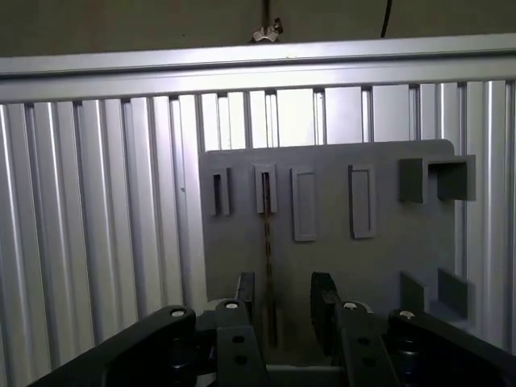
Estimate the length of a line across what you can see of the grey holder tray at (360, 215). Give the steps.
True size: about 20.5 cm
Edge pixels: (206, 260), (454, 247)
Apparent size = sqrt((454 - 206)^2 + (260 - 247)^2) = 248 px
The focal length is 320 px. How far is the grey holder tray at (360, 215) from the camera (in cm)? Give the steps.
Depth = focal length * true size / apparent size = 320 * 20.5 / 248 = 26.5 cm
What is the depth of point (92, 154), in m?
0.262
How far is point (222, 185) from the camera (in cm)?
23.6
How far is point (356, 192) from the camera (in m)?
0.250
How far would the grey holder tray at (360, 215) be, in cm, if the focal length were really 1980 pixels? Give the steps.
Depth = focal length * true size / apparent size = 1980 * 20.5 / 248 = 163.7 cm
